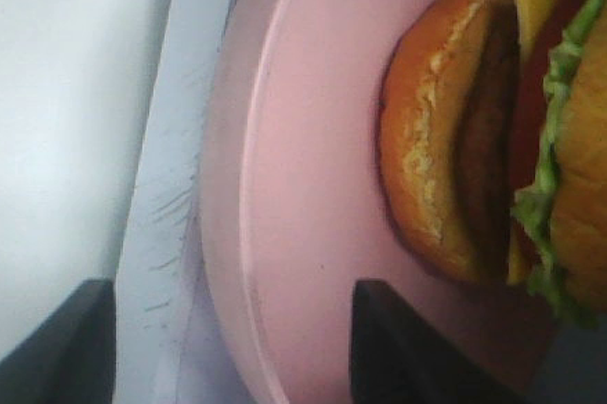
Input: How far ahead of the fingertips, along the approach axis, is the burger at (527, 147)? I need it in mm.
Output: approximately 88 mm
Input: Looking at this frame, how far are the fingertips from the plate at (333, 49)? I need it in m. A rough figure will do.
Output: approximately 0.12 m
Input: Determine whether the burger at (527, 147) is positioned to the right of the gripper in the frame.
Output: yes
